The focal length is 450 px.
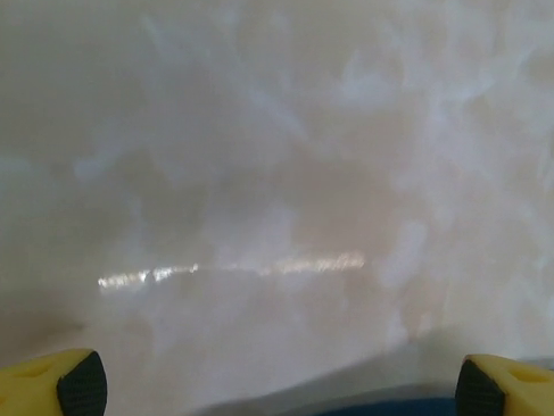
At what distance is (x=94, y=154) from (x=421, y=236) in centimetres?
10.5

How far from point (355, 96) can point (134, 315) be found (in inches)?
3.59

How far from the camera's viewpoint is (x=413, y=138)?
0.495ft

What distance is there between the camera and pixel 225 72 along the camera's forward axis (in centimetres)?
12.2

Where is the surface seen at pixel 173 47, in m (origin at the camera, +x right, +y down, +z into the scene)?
(-0.027, -0.042, 0.116)

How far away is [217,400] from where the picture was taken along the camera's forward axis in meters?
0.12

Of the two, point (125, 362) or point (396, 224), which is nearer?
point (125, 362)

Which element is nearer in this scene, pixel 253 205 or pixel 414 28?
pixel 253 205

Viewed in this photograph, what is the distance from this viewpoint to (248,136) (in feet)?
0.41

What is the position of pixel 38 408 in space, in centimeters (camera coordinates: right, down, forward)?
(-3.8, 3.2, 7.0)

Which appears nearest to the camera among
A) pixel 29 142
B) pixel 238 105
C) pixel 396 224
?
pixel 29 142

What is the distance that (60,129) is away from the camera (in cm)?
10.5

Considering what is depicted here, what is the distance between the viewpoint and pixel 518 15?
17.4 cm

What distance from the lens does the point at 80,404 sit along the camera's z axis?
3.30 inches

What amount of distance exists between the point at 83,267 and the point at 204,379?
4.3cm

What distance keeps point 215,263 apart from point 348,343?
51 mm

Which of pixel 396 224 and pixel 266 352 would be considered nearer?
pixel 266 352

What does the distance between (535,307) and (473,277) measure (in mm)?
38

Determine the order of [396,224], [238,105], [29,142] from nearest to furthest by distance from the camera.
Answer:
[29,142] → [238,105] → [396,224]

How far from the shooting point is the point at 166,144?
115mm

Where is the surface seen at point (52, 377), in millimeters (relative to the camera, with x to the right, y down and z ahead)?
(-39, 29, 77)

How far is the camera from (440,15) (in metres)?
0.16

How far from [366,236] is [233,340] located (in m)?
0.05
